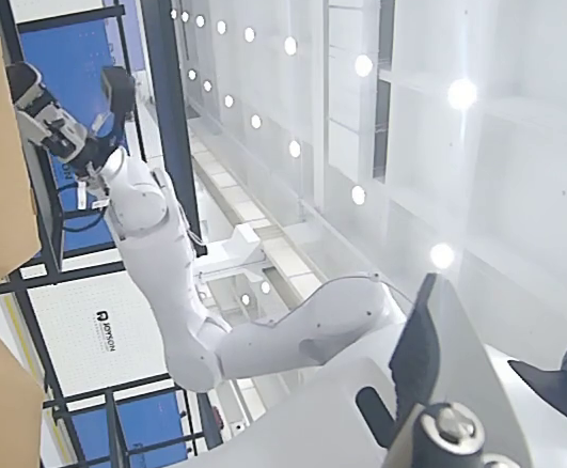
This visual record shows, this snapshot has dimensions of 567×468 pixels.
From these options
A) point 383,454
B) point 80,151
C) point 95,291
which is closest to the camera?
point 383,454

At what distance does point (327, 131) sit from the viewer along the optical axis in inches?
297.49

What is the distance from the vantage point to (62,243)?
125.1cm

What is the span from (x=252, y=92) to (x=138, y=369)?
5991mm

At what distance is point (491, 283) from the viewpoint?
5762 mm

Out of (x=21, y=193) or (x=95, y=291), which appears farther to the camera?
(x=95, y=291)

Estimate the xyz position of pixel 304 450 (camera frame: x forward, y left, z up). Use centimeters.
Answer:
(50.9, -2.2, -21.4)

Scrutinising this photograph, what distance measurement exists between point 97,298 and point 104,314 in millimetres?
131

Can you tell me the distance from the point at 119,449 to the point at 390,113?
19.120 ft

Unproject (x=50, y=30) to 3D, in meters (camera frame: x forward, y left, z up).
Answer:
(2.576, 1.227, 1.100)

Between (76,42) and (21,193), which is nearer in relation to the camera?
(21,193)

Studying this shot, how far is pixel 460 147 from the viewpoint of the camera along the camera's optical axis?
5.929 meters

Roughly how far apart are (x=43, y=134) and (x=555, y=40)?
5.280 m

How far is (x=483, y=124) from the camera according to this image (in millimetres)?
5595

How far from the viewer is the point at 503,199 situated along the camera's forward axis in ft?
18.290

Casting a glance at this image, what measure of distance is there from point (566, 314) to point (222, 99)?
236.79 inches

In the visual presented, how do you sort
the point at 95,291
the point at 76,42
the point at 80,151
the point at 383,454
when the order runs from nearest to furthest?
1. the point at 383,454
2. the point at 80,151
3. the point at 76,42
4. the point at 95,291

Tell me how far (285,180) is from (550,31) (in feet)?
13.677

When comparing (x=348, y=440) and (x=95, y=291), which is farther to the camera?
(x=95, y=291)

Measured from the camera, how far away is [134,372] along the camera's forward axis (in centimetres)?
361.9

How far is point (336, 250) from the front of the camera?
7574 millimetres

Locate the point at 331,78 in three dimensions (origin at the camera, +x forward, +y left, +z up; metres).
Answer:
(7.325, -0.632, 2.112)

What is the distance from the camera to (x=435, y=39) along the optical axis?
5936 mm
